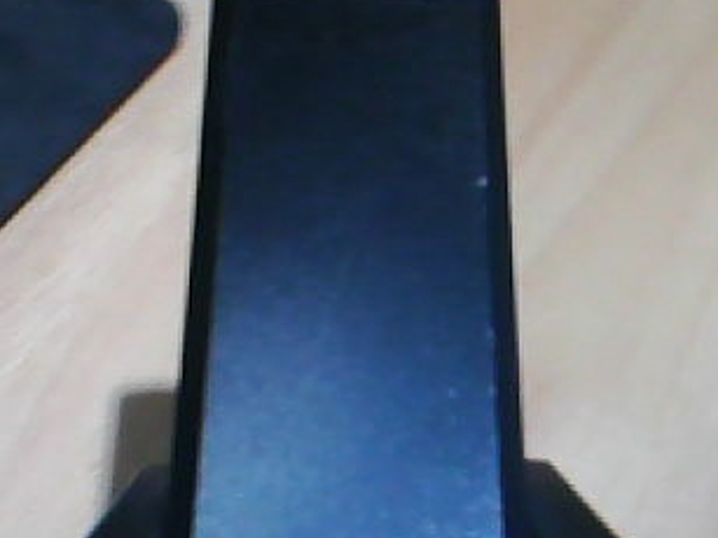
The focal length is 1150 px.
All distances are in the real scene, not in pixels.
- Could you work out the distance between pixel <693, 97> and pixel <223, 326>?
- ~318 mm.
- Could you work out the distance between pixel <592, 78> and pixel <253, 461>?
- ~317 mm.
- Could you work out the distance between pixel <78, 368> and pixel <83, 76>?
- ~102 mm.
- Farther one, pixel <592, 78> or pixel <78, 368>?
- Pixel <592, 78>.
